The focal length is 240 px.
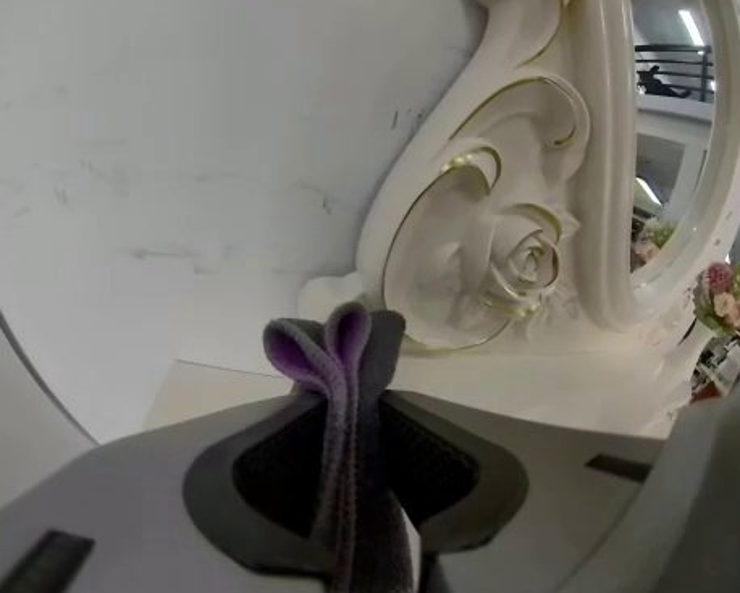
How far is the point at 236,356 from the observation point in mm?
201

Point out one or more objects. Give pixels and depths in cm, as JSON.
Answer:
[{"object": "dark grey-purple knit cloth", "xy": [353, 467], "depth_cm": 8.9}]

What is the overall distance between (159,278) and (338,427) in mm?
169

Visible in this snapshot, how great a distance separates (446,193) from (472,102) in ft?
0.149

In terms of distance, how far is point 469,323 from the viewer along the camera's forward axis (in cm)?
16.8

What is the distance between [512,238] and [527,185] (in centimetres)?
3.0

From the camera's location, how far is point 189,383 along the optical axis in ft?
0.610

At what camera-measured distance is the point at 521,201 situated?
4.53 inches

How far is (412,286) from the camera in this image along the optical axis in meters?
0.138

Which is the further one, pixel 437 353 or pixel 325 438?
pixel 437 353

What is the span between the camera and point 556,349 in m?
0.231

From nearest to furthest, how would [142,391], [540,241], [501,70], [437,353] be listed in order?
[501,70] → [540,241] → [437,353] → [142,391]

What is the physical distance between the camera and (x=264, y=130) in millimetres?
102

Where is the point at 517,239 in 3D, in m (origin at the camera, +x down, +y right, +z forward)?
(-0.030, 0.084, 0.125)

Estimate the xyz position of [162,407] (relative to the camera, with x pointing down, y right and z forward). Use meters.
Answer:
(0.100, -0.172, 0.159)

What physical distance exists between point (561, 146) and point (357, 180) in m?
0.119

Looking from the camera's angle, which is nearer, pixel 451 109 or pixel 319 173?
pixel 451 109

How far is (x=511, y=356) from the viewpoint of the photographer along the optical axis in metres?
0.213
